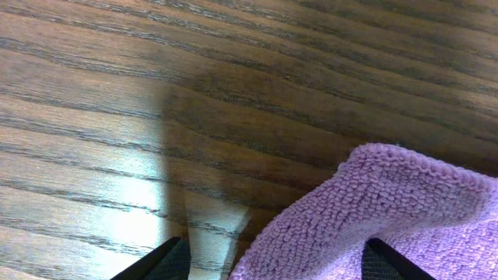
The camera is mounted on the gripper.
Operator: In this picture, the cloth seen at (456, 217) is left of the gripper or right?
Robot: Should be right.
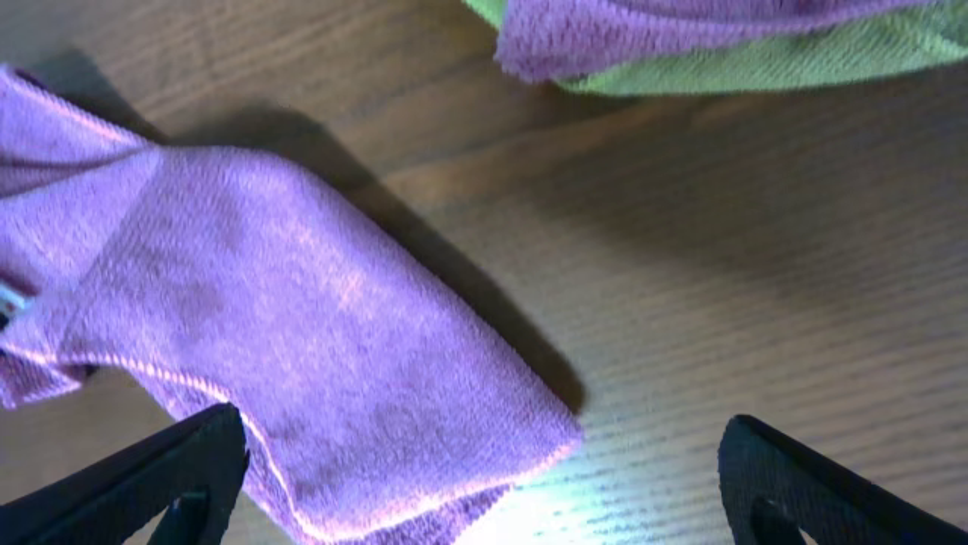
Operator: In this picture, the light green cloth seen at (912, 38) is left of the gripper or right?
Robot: Should be right.
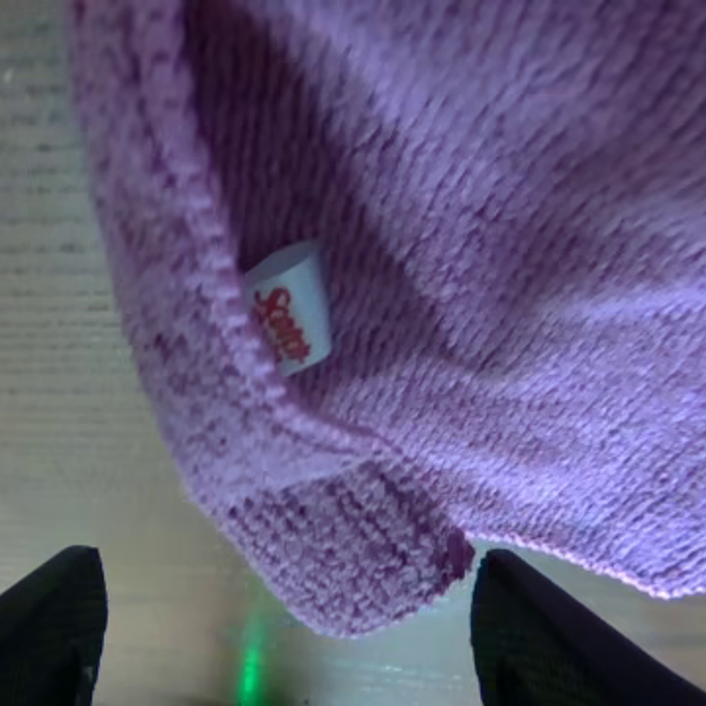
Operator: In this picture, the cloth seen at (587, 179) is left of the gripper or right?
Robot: Should be right.
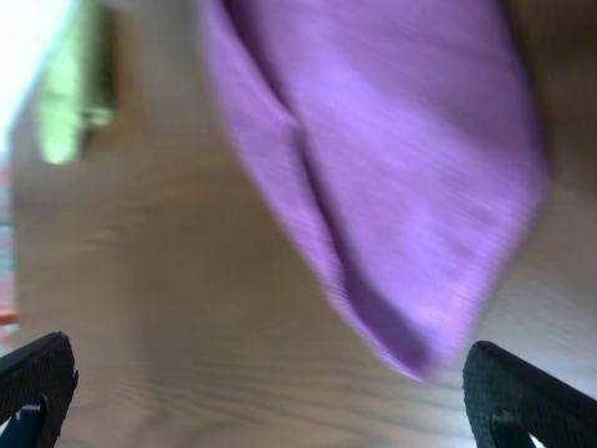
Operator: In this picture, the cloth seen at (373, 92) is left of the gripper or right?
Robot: Should be right.
